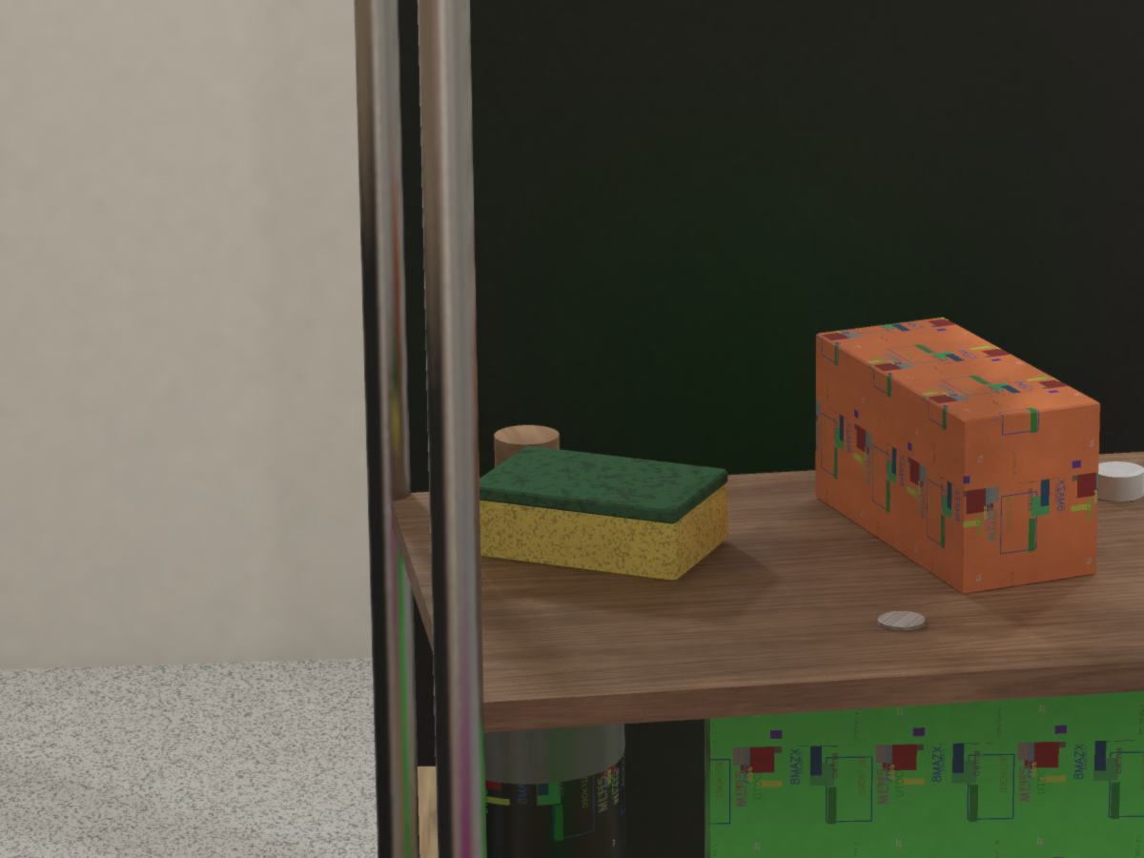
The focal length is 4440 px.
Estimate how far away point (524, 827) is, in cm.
206.4
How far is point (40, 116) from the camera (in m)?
4.871
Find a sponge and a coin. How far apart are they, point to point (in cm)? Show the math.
Sponge: at (602, 513), depth ≈ 184.7 cm
Coin: at (901, 621), depth ≈ 179.1 cm
Difference in the image plane ≈ 12.8 cm
Depth difference = 184.7 - 179.1 = 5.6 cm
Straight-line distance = √(difference in the image plane² + depth difference²) = √(12.8² + 5.6²) = 14.0 cm
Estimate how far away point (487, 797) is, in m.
2.065
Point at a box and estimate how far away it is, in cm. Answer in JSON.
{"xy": [957, 454], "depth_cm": 181.4}
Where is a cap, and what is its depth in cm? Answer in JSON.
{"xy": [1120, 481], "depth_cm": 193.7}
